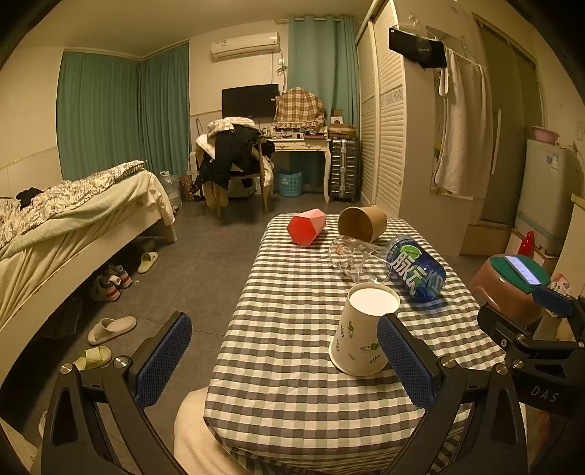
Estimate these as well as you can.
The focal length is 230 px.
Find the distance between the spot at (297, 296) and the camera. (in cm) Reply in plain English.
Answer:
The spot at (297, 296) appears at a camera distance of 32.8 centimeters.
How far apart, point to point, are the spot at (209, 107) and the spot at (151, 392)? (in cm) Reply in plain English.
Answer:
In the real scene, the spot at (209, 107) and the spot at (151, 392) are separated by 326.5 centimeters, point to point.
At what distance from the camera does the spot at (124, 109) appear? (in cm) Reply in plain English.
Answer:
The spot at (124, 109) is at a depth of 216.1 centimeters.
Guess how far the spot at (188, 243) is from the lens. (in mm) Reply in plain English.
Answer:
The spot at (188, 243) appears at a camera distance of 1659 millimeters.
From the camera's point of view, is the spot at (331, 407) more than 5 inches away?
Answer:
Yes
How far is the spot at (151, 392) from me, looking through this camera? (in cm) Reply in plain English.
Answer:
Looking through the camera, the spot at (151, 392) is about 6.2 centimeters away.
